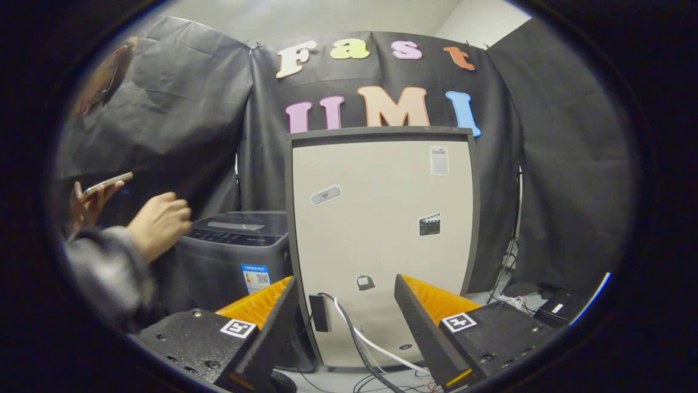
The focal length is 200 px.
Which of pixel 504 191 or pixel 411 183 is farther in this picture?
pixel 504 191

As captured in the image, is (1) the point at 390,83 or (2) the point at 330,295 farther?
(1) the point at 390,83

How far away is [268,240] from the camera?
0.41 m

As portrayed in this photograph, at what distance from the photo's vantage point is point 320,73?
2.883 ft

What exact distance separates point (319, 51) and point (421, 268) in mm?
1342

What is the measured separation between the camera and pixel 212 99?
0.65 m

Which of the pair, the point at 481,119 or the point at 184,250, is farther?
the point at 481,119

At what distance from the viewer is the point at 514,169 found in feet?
2.74

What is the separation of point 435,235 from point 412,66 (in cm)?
110.1

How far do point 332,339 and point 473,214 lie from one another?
19.29 inches

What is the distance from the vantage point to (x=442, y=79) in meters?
0.85

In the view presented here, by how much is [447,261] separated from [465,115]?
0.92 metres

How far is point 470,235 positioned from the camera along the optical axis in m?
0.36

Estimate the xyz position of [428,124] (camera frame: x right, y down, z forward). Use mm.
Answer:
(379, -394, 838)

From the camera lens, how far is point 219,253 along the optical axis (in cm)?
35.6

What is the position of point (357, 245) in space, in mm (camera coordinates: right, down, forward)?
(16, 106, 365)

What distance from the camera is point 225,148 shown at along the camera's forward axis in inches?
31.46
